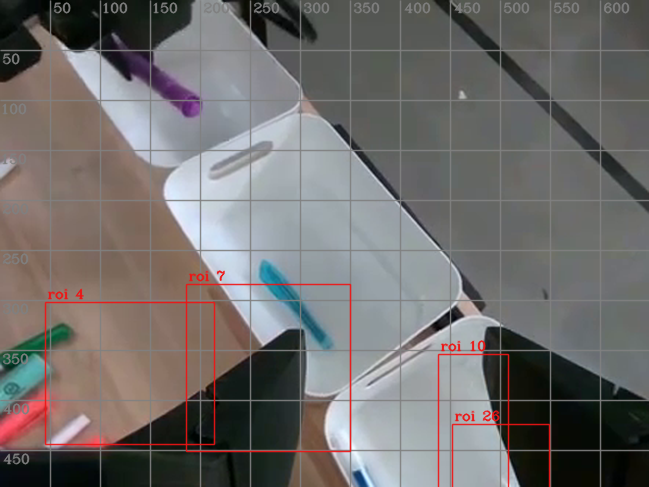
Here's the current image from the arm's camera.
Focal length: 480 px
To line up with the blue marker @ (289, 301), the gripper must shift left.
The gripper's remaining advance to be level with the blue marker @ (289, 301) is 25 cm.
